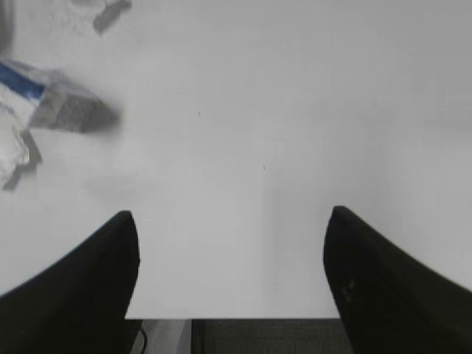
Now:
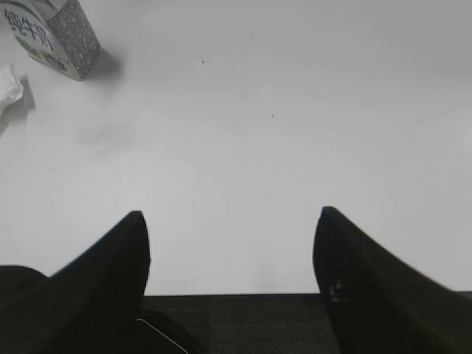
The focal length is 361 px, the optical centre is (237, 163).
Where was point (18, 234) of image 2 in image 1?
hidden
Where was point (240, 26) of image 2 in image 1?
[234, 73]
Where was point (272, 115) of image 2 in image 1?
[262, 170]
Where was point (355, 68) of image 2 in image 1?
[343, 123]
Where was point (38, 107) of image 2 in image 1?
[45, 160]
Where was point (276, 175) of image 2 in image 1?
[263, 226]
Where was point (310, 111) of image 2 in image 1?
[296, 167]
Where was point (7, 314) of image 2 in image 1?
on the gripper
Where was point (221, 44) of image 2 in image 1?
[215, 94]
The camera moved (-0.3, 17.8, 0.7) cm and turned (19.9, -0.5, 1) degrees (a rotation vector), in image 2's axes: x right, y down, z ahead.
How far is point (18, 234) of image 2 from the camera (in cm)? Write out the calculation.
Same point in image 1: hidden, so can't triangulate
Depth ≈ 30.5 cm
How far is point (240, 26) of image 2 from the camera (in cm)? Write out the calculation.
Same point in image 1: (234, 73)
Lens distortion: small
With the camera's turn undone = (234, 73) rotated by (-19.9, 0.5, -1) degrees = (237, 200)
Parallax in y = 200 - 26 = 174 px
Pixels from centre = 200 - 163 = 37 px
Depth = (focal length * move down - pixels from centre * move ahead) / parallax = (361 * 17.8 - 37 * 0.7) / 174 = (6425.8 - 25.9) / 174 = 6399.9 / 174 = 36.8 cm
